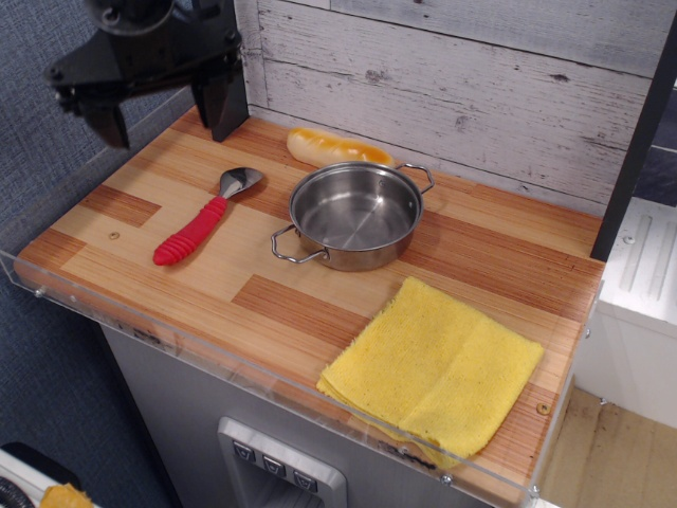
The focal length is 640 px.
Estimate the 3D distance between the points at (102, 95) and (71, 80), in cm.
2.1
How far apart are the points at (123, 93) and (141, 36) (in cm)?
5.4
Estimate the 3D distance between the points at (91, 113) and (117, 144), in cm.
4.0
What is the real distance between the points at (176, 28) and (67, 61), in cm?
5.9
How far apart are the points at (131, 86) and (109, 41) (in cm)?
2.5
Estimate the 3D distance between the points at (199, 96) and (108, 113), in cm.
6.0
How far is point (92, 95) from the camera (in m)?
0.344
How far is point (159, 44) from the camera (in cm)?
32.0
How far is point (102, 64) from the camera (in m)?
0.335
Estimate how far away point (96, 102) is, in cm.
34.3
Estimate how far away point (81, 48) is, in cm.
33.6
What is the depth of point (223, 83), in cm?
36.2
